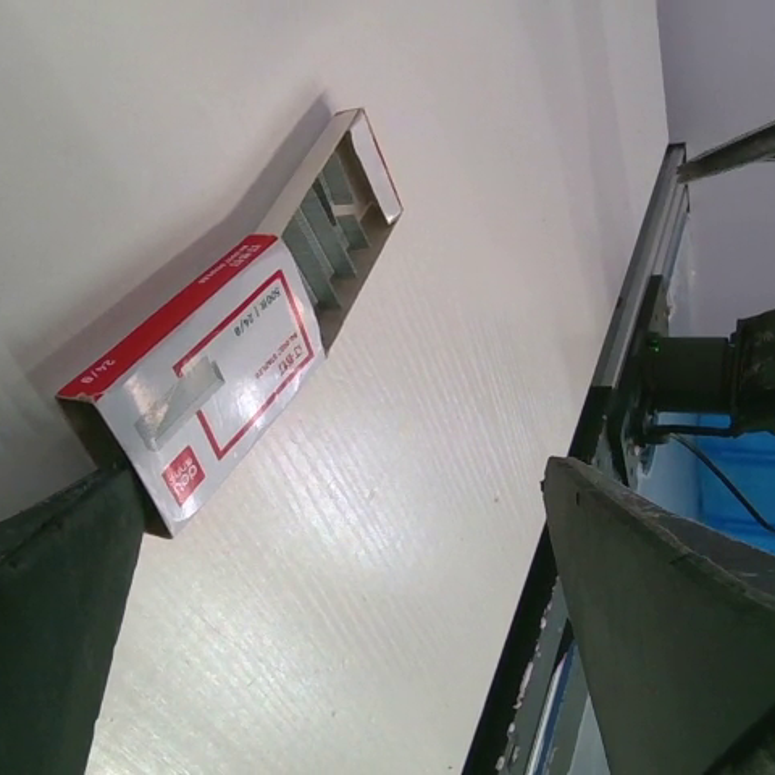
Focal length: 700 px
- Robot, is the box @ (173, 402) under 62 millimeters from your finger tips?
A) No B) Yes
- B
